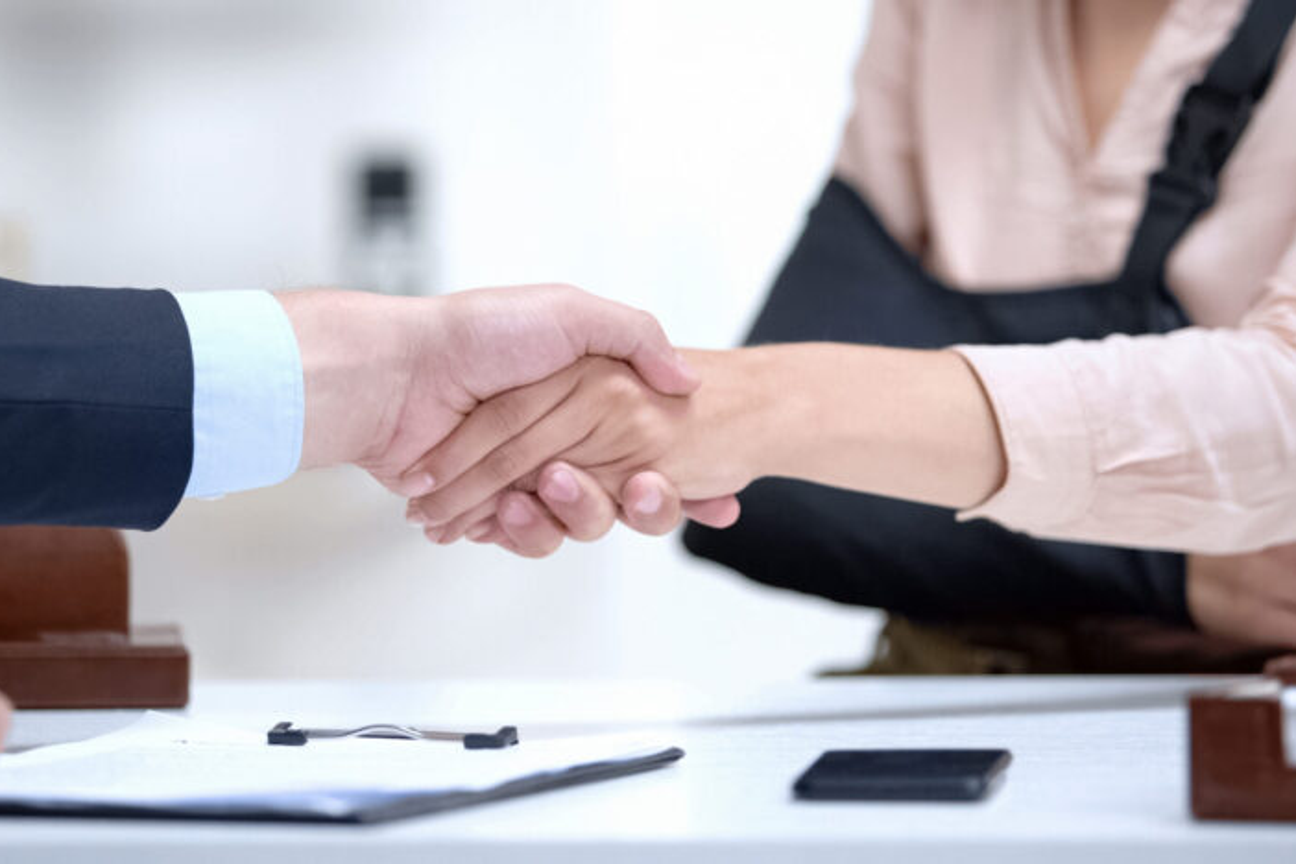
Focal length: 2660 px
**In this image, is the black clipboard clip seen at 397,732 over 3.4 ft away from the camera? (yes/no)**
yes

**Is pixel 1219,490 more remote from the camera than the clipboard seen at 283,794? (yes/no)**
yes

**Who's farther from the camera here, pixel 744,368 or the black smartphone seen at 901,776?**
pixel 744,368

